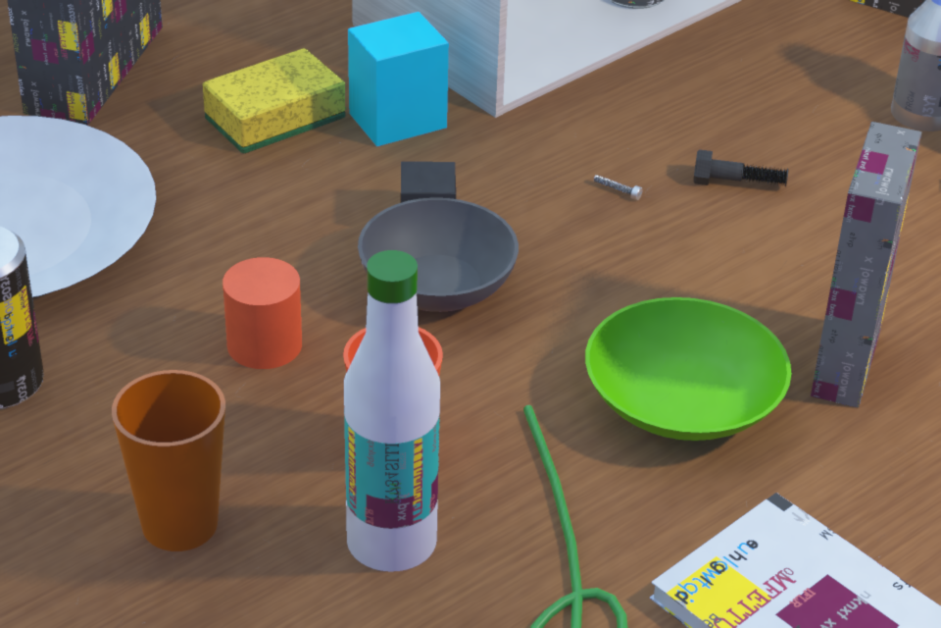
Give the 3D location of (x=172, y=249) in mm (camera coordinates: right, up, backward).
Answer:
(-235, 51, -1540)

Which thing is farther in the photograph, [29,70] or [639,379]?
[29,70]

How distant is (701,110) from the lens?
5.621 feet

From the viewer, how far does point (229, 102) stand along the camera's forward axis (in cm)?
163.7

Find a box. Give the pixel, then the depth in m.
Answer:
(398, 78), 1.623 m

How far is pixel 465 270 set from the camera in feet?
5.00

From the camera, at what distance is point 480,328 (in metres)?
1.48

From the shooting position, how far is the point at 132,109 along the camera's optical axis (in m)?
1.69

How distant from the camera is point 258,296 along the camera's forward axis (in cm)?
140.2

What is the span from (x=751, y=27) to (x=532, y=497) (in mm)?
659

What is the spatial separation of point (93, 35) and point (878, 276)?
70.1cm

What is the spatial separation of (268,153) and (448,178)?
0.597ft

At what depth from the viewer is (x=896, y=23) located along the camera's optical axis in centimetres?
183.6

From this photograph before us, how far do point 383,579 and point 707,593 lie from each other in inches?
8.26

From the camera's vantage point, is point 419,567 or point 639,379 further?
point 639,379

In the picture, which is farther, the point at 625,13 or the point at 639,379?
the point at 625,13

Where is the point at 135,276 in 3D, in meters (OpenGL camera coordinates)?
(-0.259, 0.029, -1.513)

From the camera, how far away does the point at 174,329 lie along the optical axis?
4.809 feet
